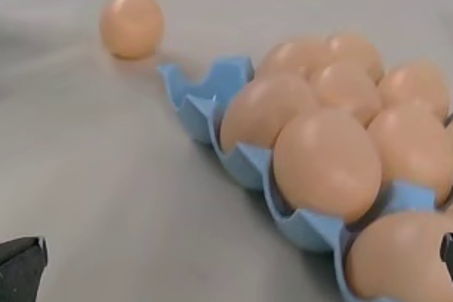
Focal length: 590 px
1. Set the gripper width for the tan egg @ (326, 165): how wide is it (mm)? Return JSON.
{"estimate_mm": 42}
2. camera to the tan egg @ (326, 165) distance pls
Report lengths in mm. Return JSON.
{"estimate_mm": 222}
